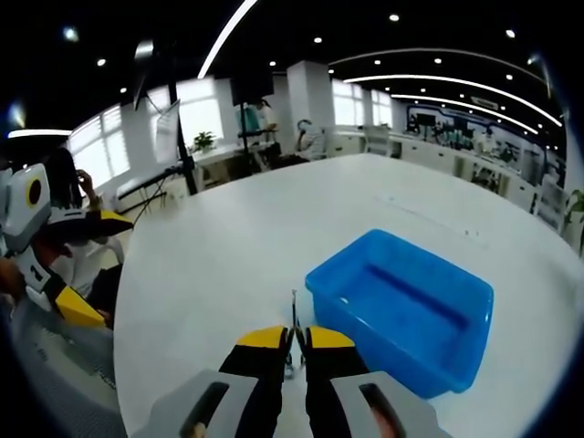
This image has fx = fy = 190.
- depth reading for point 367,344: 0.13 m
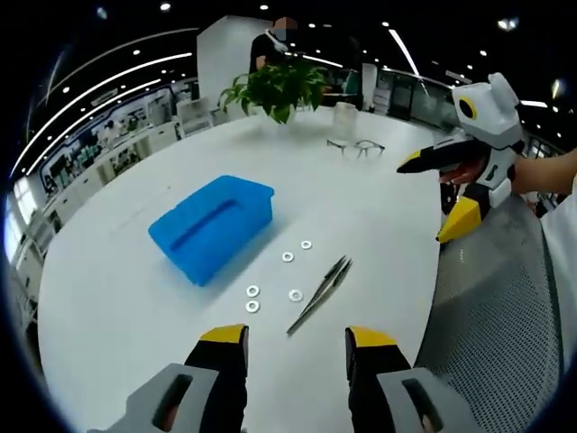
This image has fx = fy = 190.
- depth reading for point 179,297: 0.20 m
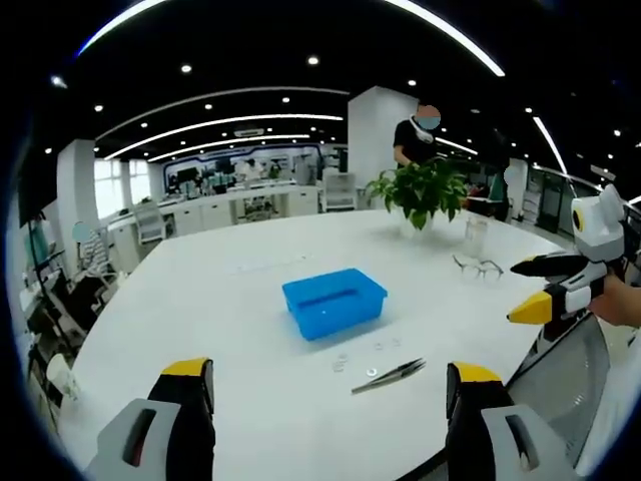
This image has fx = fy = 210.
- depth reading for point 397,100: 2.53 m
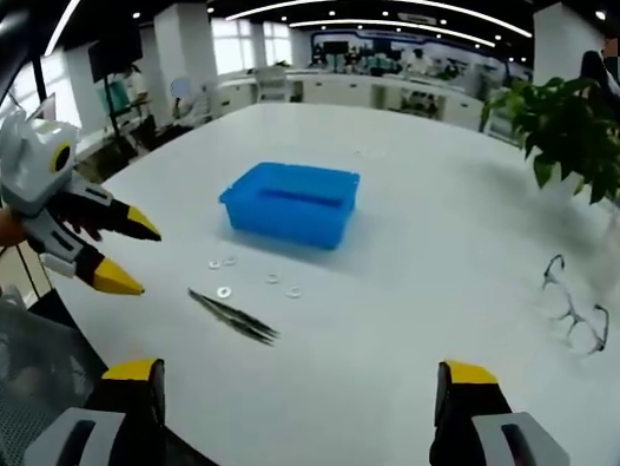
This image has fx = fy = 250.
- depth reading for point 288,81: 2.59 m
